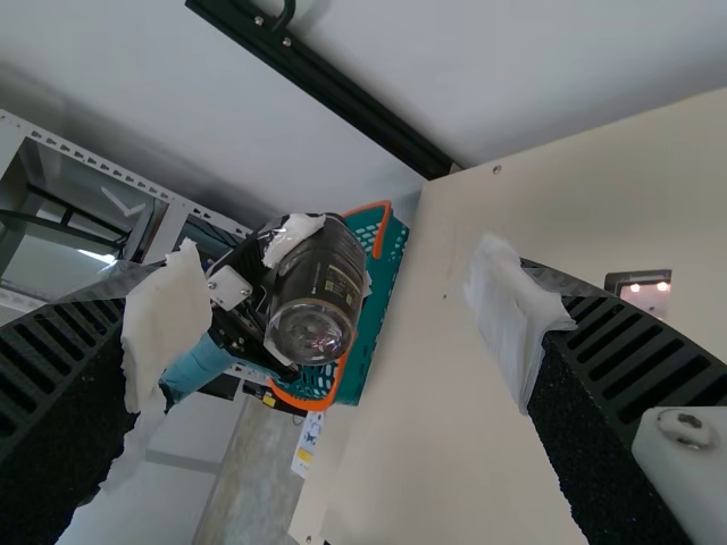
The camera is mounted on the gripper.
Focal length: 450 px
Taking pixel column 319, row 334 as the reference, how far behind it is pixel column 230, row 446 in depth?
Close to 221.8 cm.

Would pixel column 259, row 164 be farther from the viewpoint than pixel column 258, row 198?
Nope

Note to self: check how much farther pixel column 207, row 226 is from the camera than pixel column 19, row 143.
I'd say 27.1 cm.

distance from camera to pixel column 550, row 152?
Maybe 59.8 cm.

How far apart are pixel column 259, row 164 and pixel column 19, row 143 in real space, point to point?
The distance is about 53.1 cm.

